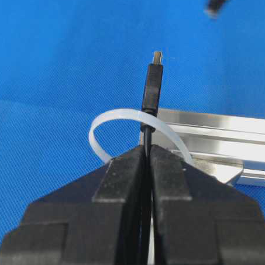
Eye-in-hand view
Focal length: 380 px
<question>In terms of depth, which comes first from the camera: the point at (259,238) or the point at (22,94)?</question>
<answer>The point at (259,238).</answer>
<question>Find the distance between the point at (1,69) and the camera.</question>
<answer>About 10.5 inches.</answer>
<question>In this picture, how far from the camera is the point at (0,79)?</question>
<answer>About 10.3 inches.</answer>
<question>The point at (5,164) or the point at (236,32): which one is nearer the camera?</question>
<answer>The point at (5,164).</answer>
